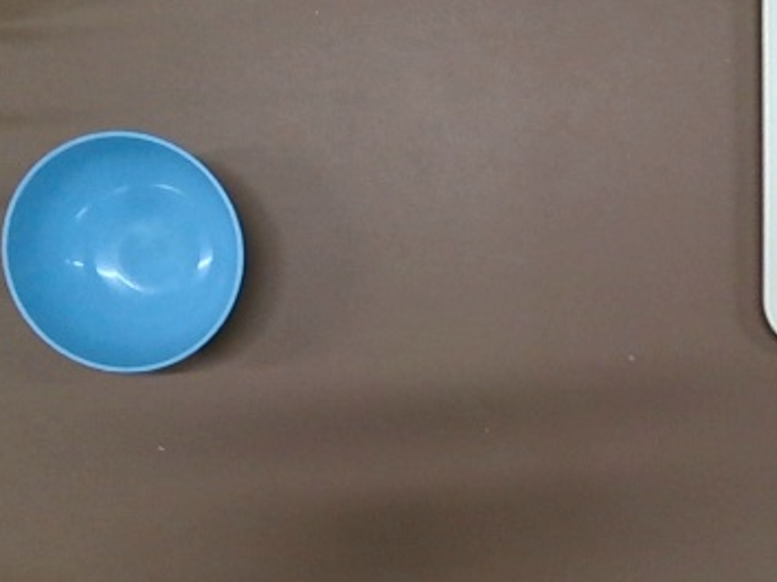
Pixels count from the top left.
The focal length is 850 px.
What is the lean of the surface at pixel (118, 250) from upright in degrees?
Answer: 78 degrees
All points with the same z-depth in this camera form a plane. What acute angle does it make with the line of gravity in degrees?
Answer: 85 degrees
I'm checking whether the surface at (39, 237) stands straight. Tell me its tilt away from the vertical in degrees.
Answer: 39 degrees
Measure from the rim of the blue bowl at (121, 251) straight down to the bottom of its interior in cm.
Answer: 3.8 cm
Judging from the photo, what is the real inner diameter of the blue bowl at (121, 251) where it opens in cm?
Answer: 12.3 cm
